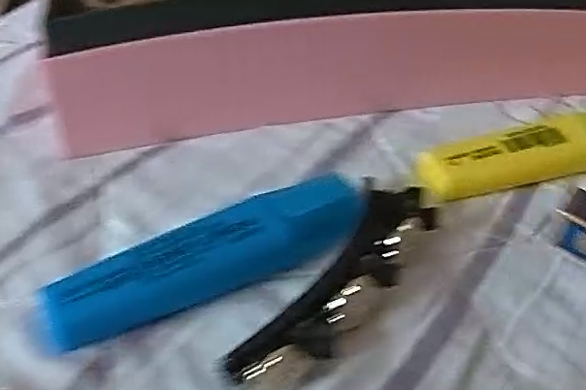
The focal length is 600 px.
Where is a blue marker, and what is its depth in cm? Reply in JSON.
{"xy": [268, 234], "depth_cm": 17.5}
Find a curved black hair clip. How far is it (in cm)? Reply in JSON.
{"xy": [338, 304], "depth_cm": 16.2}
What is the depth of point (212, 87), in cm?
22.3
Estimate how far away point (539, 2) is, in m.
0.217
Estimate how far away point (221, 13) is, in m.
0.205
